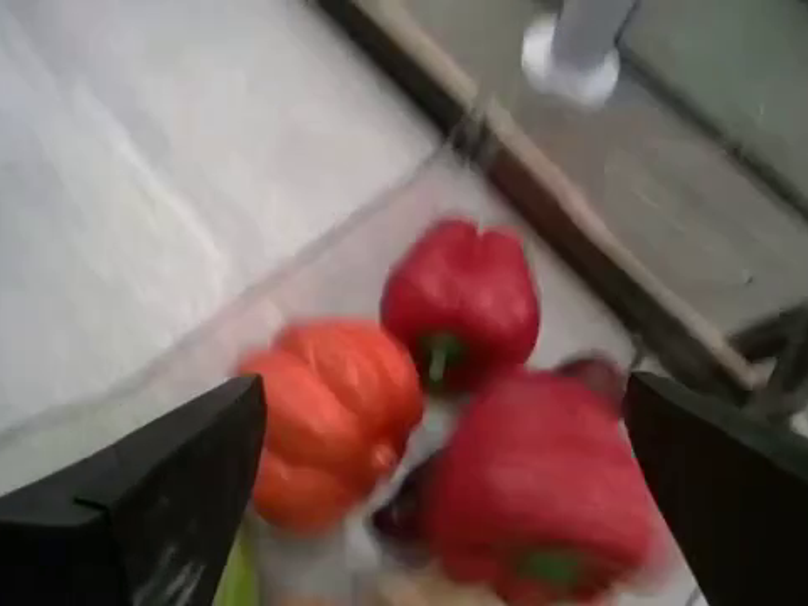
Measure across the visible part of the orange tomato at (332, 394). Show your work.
Real size ≈ 7.4 cm
Edges: (324, 318), (345, 517)
Size in the image = √((345 - 324)² + (517 - 318)²) = 200 px
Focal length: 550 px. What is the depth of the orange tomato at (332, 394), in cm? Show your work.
Depth = focal length · real size / size in the image = 550 · 7.4 / 200 = 20.4 cm
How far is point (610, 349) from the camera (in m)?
0.29
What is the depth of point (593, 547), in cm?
16.1
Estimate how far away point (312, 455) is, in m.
0.19
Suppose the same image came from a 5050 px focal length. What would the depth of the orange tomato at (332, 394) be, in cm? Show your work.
Depth = focal length · real size / size in the image = 5050 · 7.4 / 200 = 186.8 cm
